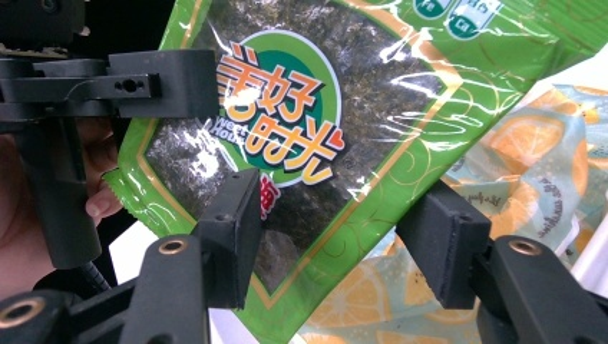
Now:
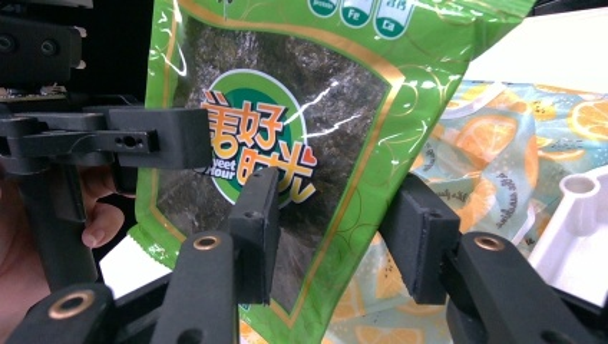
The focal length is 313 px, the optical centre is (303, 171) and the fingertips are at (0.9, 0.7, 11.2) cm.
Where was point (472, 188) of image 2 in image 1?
[509, 193]
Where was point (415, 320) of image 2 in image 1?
[443, 328]
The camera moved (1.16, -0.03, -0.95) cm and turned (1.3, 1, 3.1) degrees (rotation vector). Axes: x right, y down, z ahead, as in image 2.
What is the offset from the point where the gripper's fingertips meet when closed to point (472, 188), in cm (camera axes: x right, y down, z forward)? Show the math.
Match in image 1: (509, 193)
Lens distortion: small
Corrected for the turn = (509, 193) rotated by (-1.3, -1, -3.1) degrees = (503, 189)
Disparity in x = 503 − 472 = 31 px
Pixels from centre = 503 − 303 = 200 px
Depth = (focal length × move right − pixels from centre × move ahead) / disparity = (313 × 1.16 − 200 × (-0.95)) / 31 = (363.08 − (-190)) / 31 = 553.08 / 31 = 17.8 cm
Right of the camera = (x − centre x) × depth / focal length = (472 − 303) × 17.8 / 313 = 9.6 cm
Down from the camera = (y − centre y) × depth / focal length = (188 − 171) × 17.8 / 313 = 1.0 cm
Offset = (right, down, depth) − fingertips = (9.6, 1.0, 17.8) − (0.9, 0.7, 11.2) = (8.7, 0.3, 6.6) cm
Between the fingers? no
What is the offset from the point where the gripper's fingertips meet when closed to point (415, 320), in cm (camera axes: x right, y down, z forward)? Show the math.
Match in image 1: (443, 328)
Lens distortion: small
Corrected for the turn = (443, 328) rotated by (-1.3, -1, -3.1) degrees = (447, 328)
Disparity in x = 447 − 415 = 32 px
Pixels from centre = 447 − 303 = 144 px
Depth = (focal length × move right − pixels from centre × move ahead) / disparity = (313 × 1.16 − 144 × (-0.95)) / 32 = (363.08 − (-136.8)) / 32 = 499.88 / 32 = 15.6 cm
Right of the camera = (x − centre x) × depth / focal length = (415 − 303) × 15.6 / 313 = 5.6 cm
Down from the camera = (y − centre y) × depth / focal length = (320 − 171) × 15.6 / 313 = 7.4 cm
Offset = (right, down, depth) − fingertips = (5.6, 7.4, 15.6) − (0.9, 0.7, 11.2) = (4.7, 6.7, 4.4) cm
Between the fingers? no
